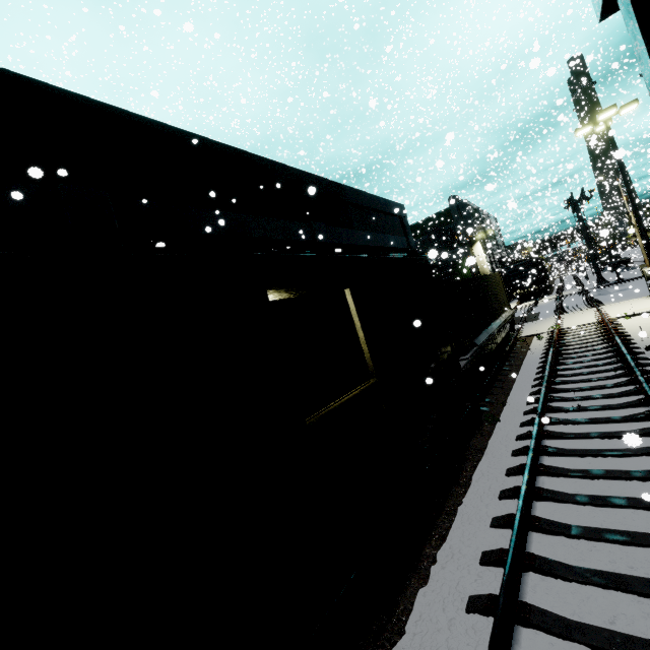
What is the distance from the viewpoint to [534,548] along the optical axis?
4391 mm

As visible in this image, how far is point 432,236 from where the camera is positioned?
2464 cm

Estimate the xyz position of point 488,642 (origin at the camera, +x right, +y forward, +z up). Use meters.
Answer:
(1.72, 3.43, -3.35)

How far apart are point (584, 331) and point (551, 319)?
6555 millimetres

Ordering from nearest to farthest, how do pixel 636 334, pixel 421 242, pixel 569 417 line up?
pixel 569 417 < pixel 636 334 < pixel 421 242

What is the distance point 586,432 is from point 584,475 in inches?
73.9

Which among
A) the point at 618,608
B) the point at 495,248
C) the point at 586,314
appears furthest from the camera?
the point at 495,248

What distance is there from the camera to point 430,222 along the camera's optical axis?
41781mm

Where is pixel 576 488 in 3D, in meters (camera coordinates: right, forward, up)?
(4.12, 5.33, -2.67)

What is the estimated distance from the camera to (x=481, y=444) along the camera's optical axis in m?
8.00

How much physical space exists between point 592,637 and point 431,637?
5.25 feet

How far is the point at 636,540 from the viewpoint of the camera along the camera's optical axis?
403 cm

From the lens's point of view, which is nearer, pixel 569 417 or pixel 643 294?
pixel 569 417

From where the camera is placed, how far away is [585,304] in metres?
24.6

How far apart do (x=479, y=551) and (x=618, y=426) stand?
181 inches

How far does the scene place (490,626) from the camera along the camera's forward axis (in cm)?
358

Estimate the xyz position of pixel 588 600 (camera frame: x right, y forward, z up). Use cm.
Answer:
(288, 356, -302)

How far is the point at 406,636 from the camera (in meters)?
3.89

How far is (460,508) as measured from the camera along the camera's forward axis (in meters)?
5.90

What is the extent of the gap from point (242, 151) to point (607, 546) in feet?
44.8

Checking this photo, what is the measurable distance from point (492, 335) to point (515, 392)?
12.7 feet

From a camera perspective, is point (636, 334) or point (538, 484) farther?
point (636, 334)

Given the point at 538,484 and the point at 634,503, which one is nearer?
the point at 634,503
